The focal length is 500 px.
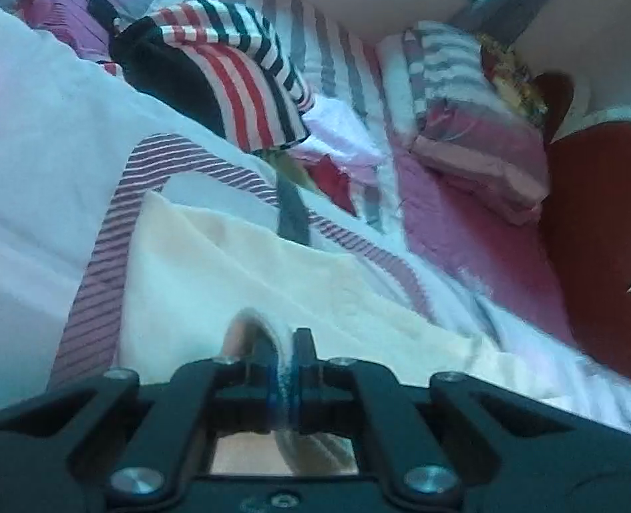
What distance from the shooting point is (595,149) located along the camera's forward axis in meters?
1.48

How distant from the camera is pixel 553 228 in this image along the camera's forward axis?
1537 mm

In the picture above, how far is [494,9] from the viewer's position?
1.60m

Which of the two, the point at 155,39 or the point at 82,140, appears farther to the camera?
the point at 155,39

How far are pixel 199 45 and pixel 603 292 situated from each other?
1286 millimetres

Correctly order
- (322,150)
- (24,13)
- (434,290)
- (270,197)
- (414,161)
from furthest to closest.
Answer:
(414,161), (322,150), (24,13), (434,290), (270,197)

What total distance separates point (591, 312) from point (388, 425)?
1491 mm

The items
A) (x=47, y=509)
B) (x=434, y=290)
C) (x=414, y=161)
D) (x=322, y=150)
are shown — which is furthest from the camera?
(x=414, y=161)

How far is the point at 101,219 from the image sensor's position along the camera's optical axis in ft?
0.72

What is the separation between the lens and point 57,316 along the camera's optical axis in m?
0.18

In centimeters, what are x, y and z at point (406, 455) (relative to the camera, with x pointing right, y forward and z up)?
(1.4, 7.0, -3.0)

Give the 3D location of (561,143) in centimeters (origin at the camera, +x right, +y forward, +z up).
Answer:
(89.4, 160.8, 39.3)

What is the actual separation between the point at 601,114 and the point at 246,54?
4.519ft

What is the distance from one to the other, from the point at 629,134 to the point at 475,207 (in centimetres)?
64.0

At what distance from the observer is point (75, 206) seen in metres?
0.21

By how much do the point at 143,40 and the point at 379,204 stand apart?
0.57 metres

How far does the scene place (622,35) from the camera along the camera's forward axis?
1.56 meters

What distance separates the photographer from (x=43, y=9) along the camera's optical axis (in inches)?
24.55

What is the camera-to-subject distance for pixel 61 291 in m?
0.18

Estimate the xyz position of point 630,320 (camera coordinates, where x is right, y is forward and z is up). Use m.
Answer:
(0.901, 1.210, -0.195)

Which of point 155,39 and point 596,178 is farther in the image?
point 596,178

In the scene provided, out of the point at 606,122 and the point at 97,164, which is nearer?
the point at 97,164

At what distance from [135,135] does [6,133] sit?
8.0cm
